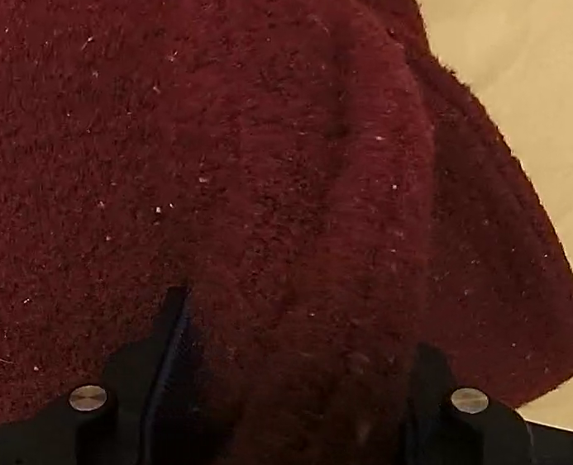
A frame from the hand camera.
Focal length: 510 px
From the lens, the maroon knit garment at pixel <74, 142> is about 0.118m away.
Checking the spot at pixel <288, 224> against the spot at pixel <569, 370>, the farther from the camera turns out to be the spot at pixel <569, 370>.
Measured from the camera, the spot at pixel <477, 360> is 0.156m away.
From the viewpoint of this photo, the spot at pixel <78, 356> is 0.115m away.
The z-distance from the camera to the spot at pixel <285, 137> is 0.110m.
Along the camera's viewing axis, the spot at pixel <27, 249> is 0.115m out.
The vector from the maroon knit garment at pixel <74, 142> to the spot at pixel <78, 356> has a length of 0.053m.
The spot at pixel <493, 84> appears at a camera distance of 0.224m.
